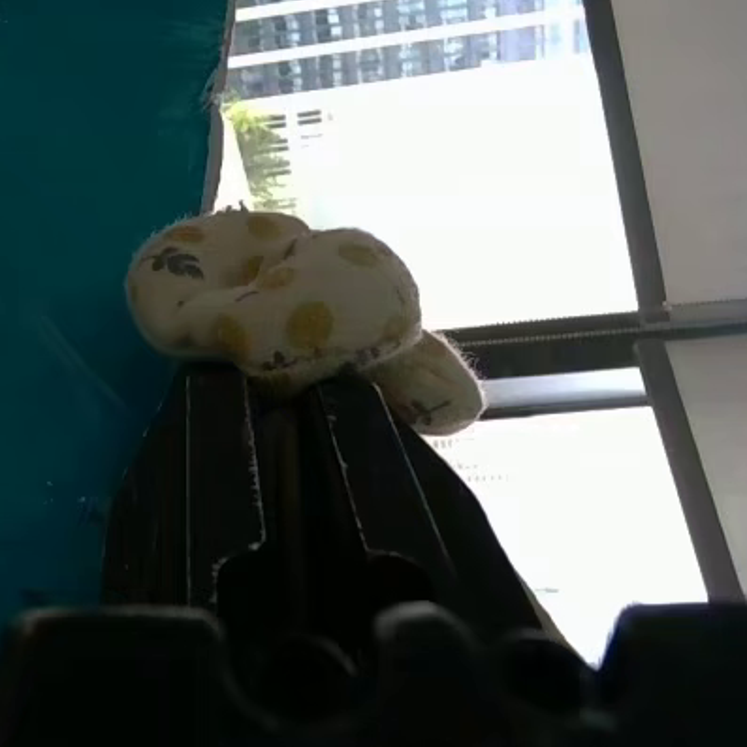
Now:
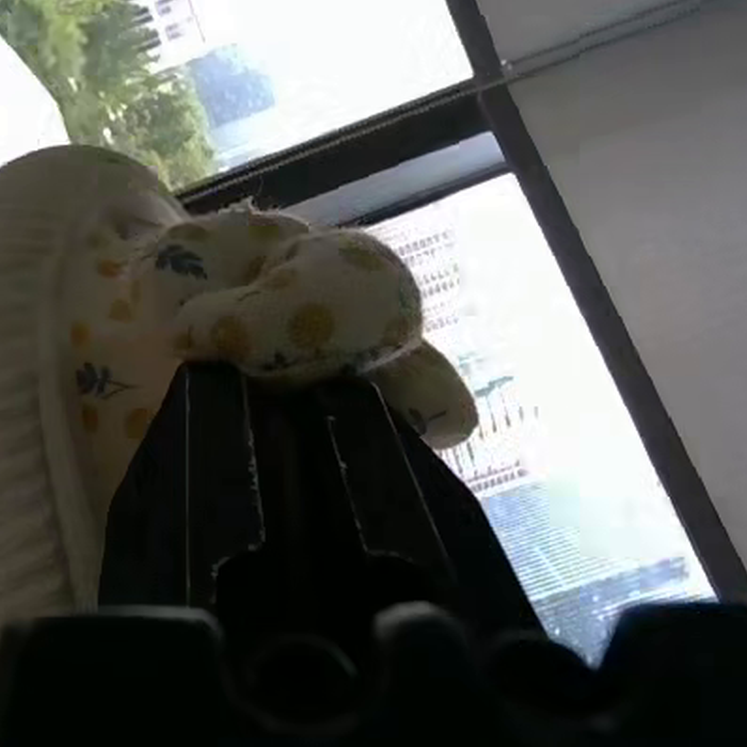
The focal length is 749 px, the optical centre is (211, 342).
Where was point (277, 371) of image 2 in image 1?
moved
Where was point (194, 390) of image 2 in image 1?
on the gripper
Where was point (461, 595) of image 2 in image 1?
on the gripper
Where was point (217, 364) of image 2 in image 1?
on the gripper
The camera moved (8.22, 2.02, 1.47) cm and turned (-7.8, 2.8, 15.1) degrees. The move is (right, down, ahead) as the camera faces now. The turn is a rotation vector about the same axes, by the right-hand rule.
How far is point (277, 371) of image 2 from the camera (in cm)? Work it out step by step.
Same point in image 1: it moved, so can't triangulate
Estimated depth ≈ 8.2 cm
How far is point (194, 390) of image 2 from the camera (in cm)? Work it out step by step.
Same point in image 1: it moves with the camera, so can't triangulate
Estimated depth ≈ 7.8 cm
